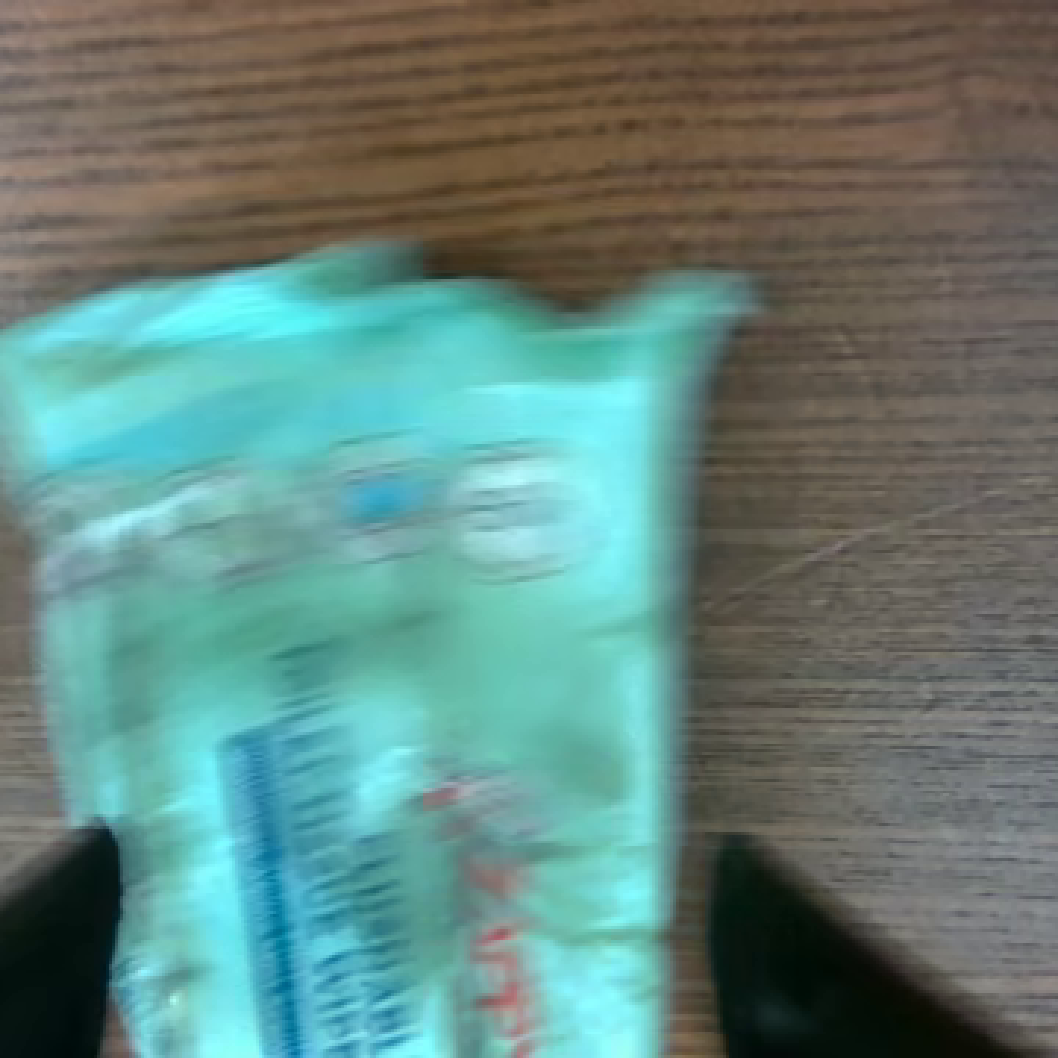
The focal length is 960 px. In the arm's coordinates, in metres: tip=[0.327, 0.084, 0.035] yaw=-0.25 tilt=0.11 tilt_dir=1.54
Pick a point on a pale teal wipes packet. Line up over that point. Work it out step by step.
Pale teal wipes packet: pixel (342, 456)
Where the gripper would land: (423, 666)
Offset right in the image ≈ -0.008 m
Offset up in the image ≈ 0.038 m
Image right, in the arm's axes = (cos(yaw), sin(yaw)) = (cos(-0.25), sin(-0.25)) = (0.969, -0.247)
Image up, in the arm's axes = (-sin(yaw), cos(yaw)) = (0.247, 0.969)
Move = offset right × image right + offset up × image up = -0.008 × (0.969, -0.247) + 0.038 × (0.247, 0.969) = (0.002, 0.039) m
Goal = tip + move = (0.327, 0.084) + (0.002, 0.039) = (0.329, 0.123) m
Distance to move = √(0.002² + 0.039²) = 0.039 m
Already lined up (within 0.02 m)? 0.039 ≥ 0.02, so no
